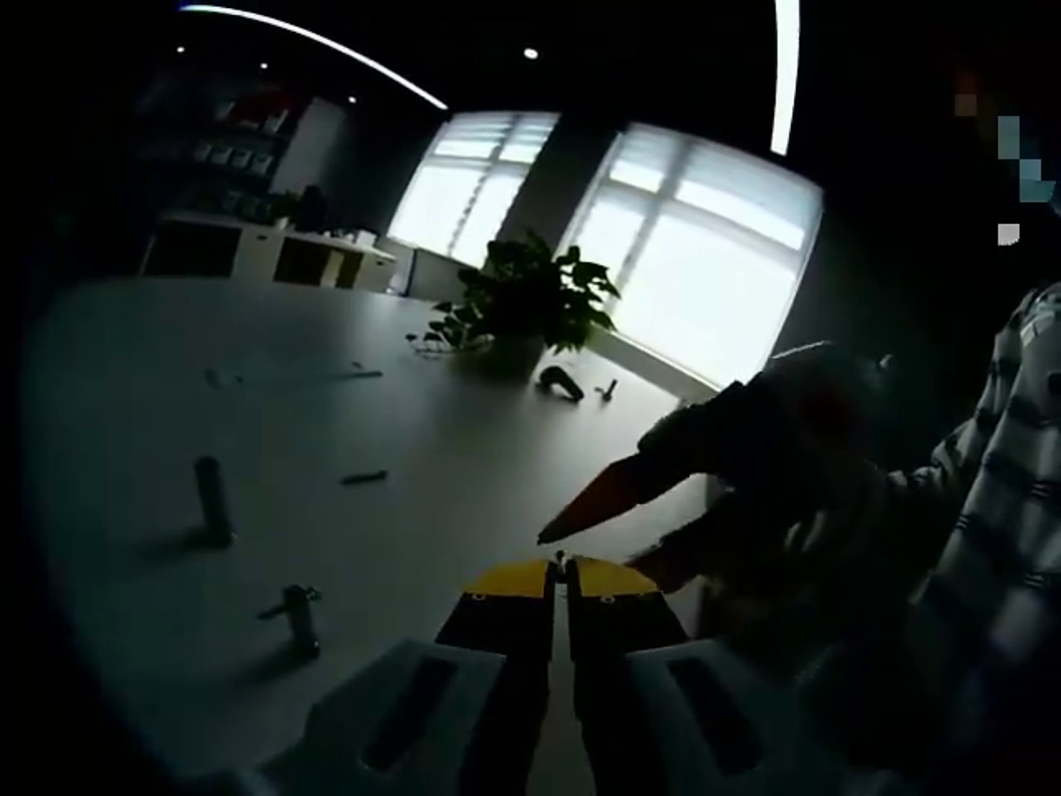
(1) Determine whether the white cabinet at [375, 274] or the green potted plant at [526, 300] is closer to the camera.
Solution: the green potted plant
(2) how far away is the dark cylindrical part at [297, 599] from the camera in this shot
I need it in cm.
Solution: 11.5 centimetres
